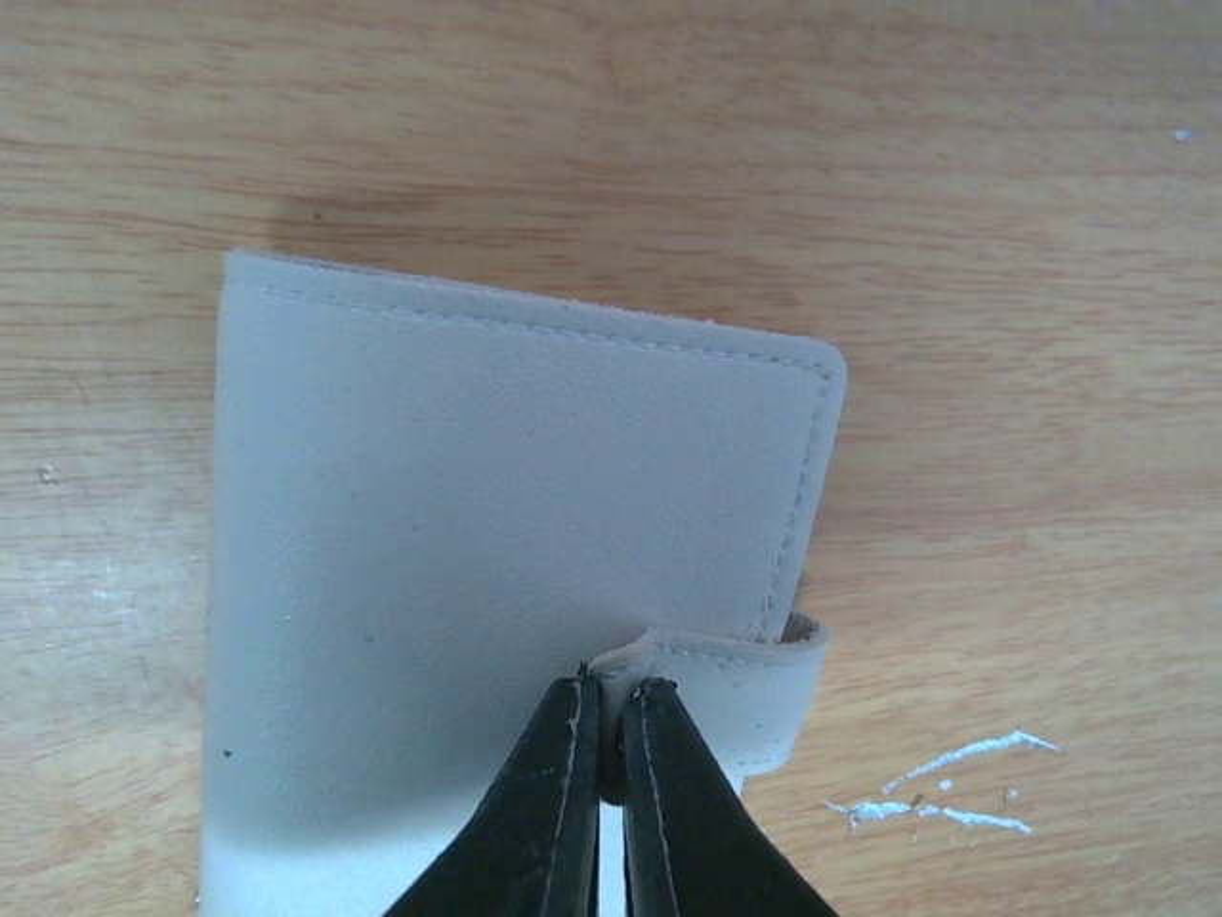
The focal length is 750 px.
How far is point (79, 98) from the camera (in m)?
0.080
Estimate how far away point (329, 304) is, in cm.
7.9
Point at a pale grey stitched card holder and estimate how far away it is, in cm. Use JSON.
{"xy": [497, 554], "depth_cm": 8.9}
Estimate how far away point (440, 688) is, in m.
0.091
